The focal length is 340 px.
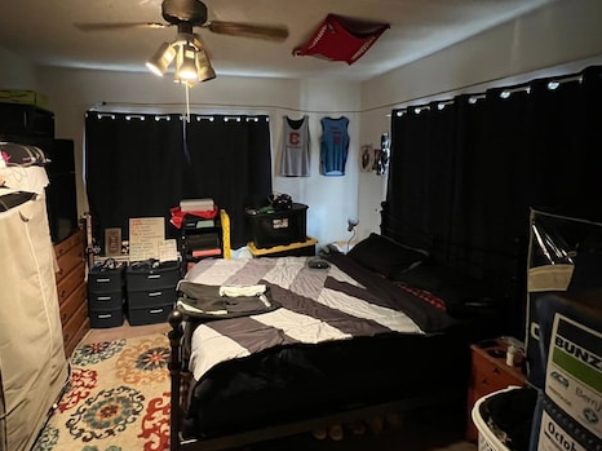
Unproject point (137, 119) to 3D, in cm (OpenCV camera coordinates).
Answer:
(-173, -112, 329)

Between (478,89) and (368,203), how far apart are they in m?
1.74

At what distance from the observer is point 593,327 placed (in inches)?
27.1

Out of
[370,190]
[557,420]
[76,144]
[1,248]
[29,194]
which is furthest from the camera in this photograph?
[370,190]

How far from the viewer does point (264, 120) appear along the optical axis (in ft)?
12.3

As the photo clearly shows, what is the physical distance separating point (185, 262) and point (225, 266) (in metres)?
0.78

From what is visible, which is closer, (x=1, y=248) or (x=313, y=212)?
(x=1, y=248)

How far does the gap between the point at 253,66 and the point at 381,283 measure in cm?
236

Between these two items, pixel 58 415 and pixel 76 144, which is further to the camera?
pixel 76 144

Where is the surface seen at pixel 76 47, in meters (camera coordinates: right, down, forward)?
(-1.84, -1.46, 2.45)

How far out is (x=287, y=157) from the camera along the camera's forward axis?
3938 millimetres

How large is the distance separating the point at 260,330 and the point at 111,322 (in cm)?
216

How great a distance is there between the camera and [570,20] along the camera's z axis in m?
1.94

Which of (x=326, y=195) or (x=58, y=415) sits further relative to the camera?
(x=326, y=195)

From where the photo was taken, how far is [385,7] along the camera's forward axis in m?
1.97

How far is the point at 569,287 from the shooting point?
4.87ft

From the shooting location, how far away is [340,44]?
2.28 meters

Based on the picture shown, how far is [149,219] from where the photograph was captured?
355 cm

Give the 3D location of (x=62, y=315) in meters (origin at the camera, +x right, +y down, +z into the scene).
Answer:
(-1.94, 0.72, 2.61)

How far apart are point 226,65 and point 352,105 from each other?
1644 mm

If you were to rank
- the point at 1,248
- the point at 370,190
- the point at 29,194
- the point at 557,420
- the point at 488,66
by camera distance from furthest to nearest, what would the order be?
the point at 370,190 > the point at 488,66 > the point at 29,194 > the point at 1,248 > the point at 557,420

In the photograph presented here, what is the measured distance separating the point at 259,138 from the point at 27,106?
2.17m

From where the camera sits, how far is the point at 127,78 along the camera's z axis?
3.22 m
